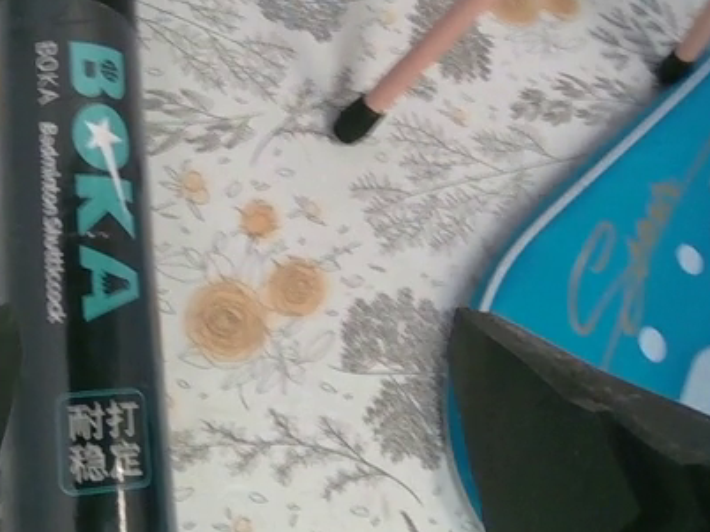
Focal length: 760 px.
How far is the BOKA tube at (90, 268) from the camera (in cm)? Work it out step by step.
Physical size ≈ 5.5 cm
Endpoints: (5, 271), (150, 267)
Size in pixels = √((150 − 5)² + (271 − 267)²) = 145 px
Depth = focal length × physical size / size in pixels = 760 × 5.5 / 145 = 28.8 cm
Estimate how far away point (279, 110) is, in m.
0.407
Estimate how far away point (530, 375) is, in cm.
10.9
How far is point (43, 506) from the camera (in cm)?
25.9
